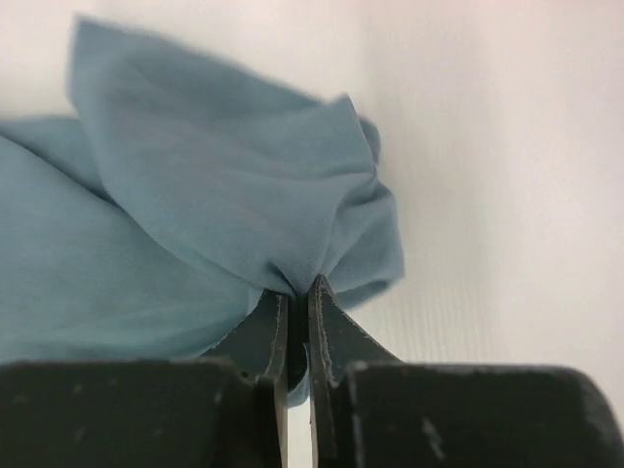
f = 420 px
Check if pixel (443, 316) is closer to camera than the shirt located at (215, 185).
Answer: no
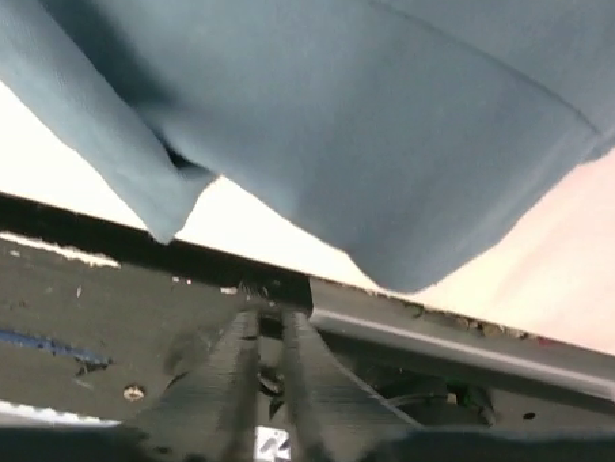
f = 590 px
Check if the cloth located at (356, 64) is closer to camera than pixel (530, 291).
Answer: yes
